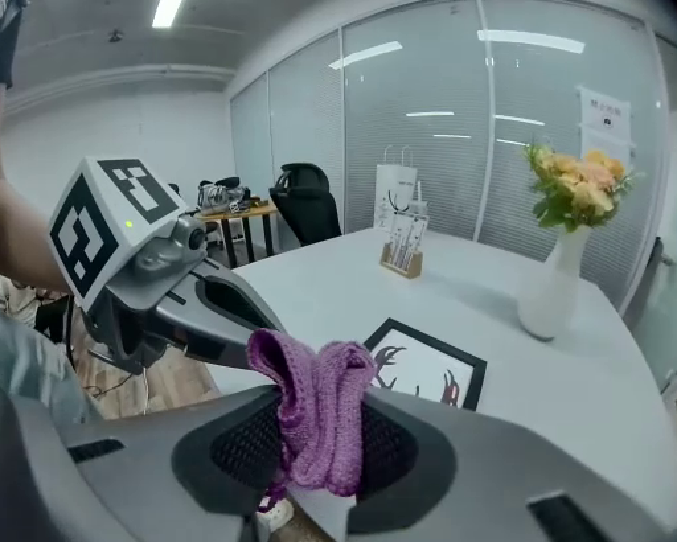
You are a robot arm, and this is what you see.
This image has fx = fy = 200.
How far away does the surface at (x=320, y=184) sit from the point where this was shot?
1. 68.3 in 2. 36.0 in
2
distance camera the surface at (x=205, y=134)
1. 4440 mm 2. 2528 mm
2
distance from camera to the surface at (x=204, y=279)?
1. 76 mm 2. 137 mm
2
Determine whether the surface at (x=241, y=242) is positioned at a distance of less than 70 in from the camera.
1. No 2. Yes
1
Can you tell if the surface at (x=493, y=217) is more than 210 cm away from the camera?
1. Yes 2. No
2
